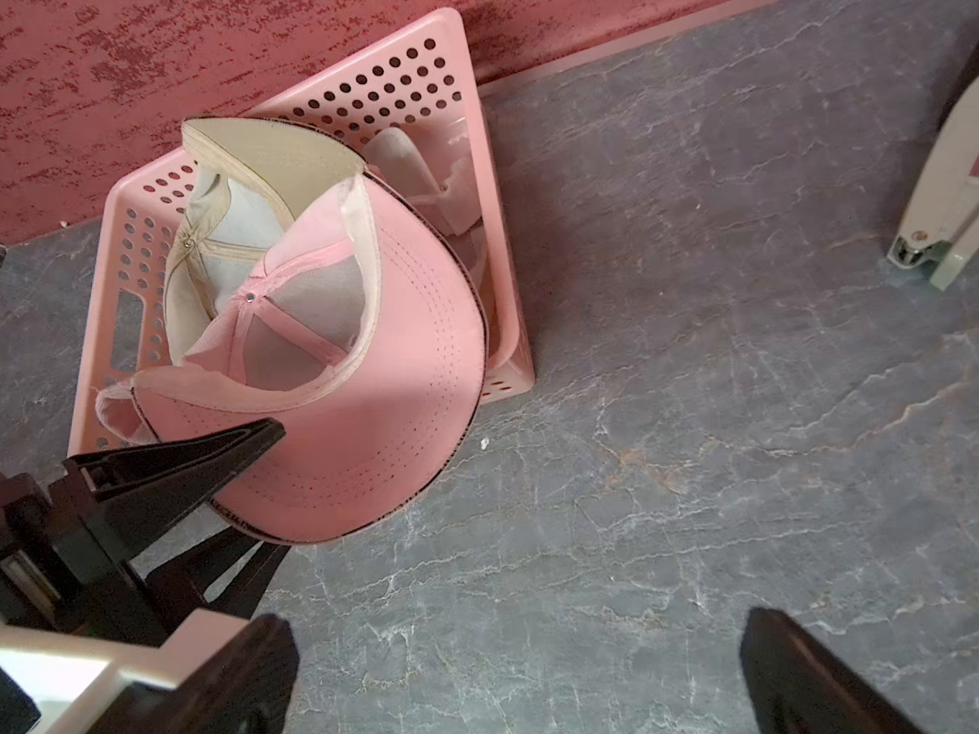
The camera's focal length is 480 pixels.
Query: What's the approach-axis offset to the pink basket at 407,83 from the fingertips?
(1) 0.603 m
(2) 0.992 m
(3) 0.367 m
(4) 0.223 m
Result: 3
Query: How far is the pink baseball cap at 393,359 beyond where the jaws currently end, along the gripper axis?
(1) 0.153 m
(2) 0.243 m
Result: 1
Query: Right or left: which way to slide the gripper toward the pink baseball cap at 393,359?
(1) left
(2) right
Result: 1
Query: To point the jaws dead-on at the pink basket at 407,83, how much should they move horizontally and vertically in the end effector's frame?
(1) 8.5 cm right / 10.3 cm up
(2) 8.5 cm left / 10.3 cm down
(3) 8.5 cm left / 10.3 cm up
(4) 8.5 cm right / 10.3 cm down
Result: 3
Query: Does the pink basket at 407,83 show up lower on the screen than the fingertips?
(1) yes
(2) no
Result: 2
